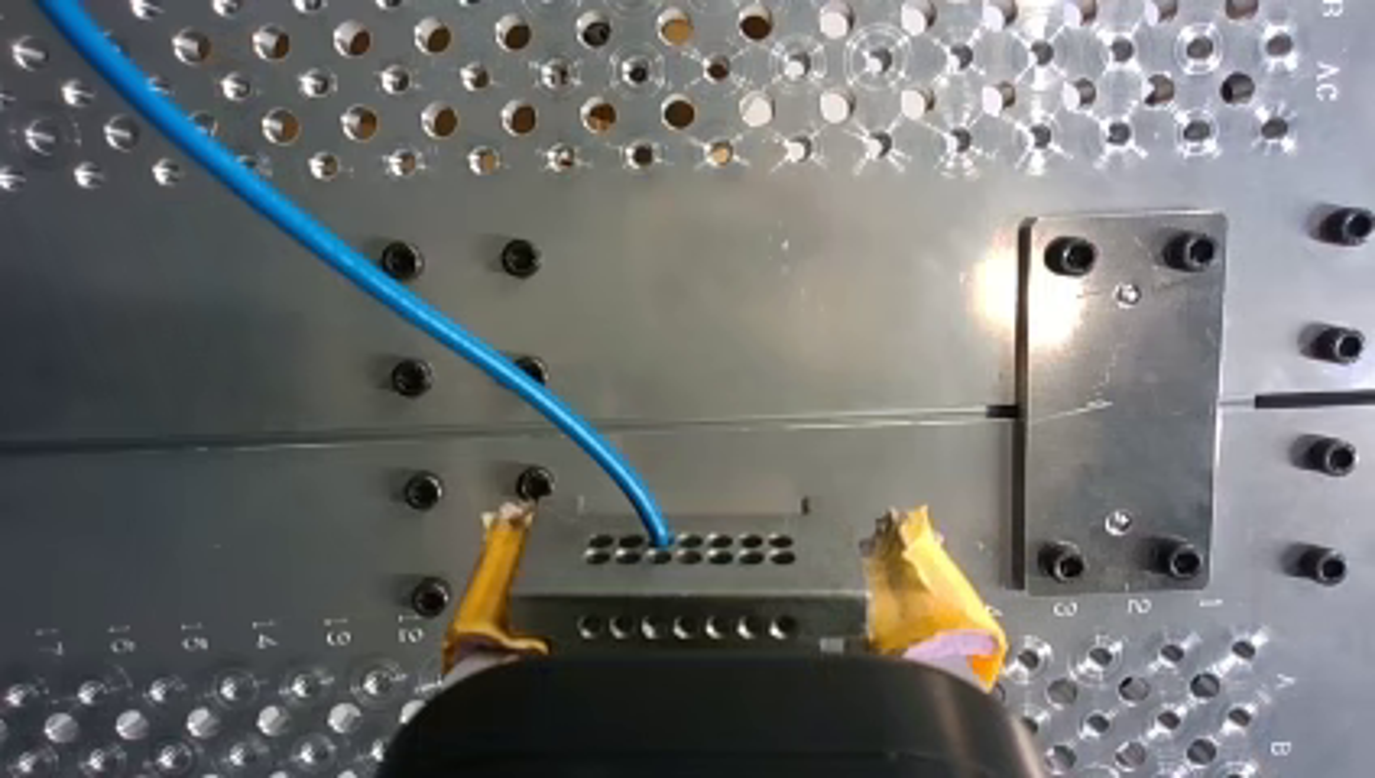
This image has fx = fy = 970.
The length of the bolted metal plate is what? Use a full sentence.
Along its longest axis, the bolted metal plate measures 0.099 m.
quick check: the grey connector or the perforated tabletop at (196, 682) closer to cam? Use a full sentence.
For the grey connector versus the perforated tabletop, closer to the camera is the grey connector.
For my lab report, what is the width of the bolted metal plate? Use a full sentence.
In reality, the bolted metal plate is 0.050 m wide.
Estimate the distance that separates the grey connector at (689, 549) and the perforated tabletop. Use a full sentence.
The grey connector and the perforated tabletop sit about 0.217 m from each other.
